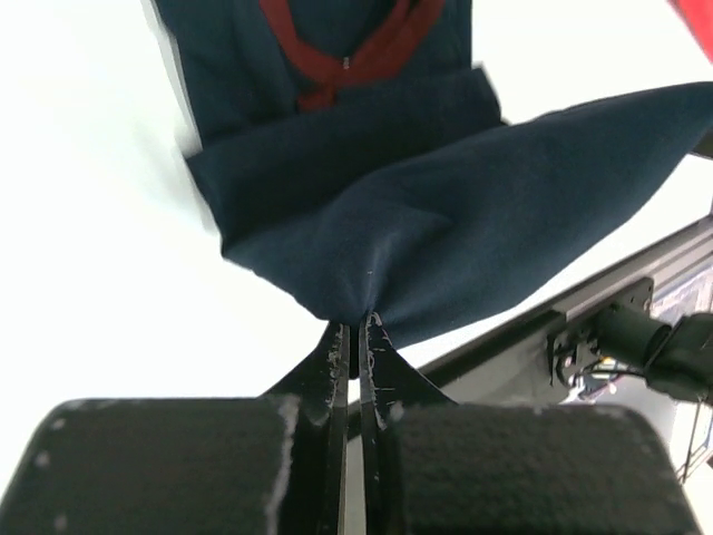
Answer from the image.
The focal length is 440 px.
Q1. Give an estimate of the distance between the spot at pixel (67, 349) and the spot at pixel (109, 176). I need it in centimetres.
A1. About 9.4 centimetres apart.

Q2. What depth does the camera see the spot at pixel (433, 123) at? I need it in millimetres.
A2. Its depth is about 295 millimetres.

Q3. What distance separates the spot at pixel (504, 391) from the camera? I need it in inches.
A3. 17.6 inches from the camera.

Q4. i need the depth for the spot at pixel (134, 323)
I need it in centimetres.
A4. It's roughly 24.0 centimetres from the lens.

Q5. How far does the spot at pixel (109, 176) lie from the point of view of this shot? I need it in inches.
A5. It's about 8.5 inches away.

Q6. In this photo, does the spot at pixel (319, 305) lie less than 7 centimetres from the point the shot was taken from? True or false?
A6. false

